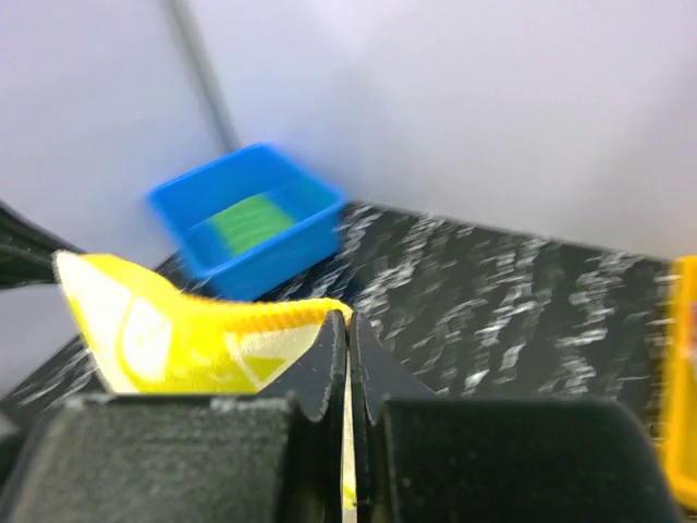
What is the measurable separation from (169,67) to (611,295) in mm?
964

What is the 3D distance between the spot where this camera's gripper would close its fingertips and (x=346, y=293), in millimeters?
633

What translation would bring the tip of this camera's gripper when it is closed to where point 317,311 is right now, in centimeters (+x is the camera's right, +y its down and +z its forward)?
(-1.2, -0.2, 1.5)

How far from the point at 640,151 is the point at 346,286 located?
514 mm

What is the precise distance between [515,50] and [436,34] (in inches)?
4.93

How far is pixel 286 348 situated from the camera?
16.7 cm

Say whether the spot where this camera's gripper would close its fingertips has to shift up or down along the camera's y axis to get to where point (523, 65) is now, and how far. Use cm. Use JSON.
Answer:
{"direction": "up", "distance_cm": 31.7}

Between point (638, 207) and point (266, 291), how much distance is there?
2.154 feet

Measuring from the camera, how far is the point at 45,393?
72.6 cm

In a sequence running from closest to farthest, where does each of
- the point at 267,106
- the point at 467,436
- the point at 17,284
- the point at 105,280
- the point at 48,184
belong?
the point at 467,436, the point at 105,280, the point at 17,284, the point at 48,184, the point at 267,106

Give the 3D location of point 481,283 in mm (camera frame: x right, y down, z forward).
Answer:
(225, 31, 745)

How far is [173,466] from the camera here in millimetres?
31

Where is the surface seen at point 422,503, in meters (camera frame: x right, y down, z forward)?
(0.005, 0.017, 0.030)

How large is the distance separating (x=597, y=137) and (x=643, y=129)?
0.059 m

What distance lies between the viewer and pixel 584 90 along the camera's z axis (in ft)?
2.003

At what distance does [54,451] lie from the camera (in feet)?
0.104

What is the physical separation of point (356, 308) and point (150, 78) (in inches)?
25.32

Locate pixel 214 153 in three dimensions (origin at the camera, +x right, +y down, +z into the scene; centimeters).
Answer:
(-34.7, -28.3, 106.3)

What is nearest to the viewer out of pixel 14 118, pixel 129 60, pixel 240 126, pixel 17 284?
pixel 17 284

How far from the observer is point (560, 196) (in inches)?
29.13

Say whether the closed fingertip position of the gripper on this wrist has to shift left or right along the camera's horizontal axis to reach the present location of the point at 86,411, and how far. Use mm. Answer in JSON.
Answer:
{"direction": "left", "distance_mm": 20}

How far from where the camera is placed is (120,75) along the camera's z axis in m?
0.827

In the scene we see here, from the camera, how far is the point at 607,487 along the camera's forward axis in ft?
0.099

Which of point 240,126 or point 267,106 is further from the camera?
point 240,126

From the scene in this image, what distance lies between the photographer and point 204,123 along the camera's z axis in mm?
1016

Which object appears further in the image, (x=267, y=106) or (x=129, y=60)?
(x=267, y=106)

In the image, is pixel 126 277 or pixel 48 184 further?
pixel 48 184
